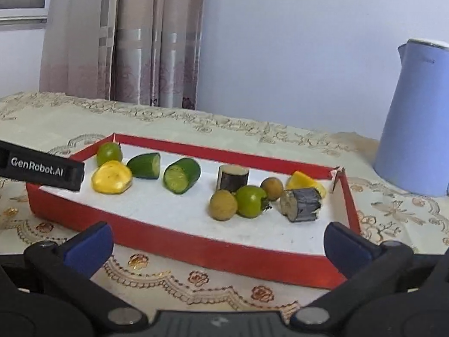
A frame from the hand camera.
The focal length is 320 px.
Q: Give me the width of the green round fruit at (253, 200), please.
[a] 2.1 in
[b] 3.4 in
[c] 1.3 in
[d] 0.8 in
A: c
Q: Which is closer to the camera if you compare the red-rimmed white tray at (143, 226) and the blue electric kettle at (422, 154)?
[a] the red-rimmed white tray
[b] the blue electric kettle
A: a
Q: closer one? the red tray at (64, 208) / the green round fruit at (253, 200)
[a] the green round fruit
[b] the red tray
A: b
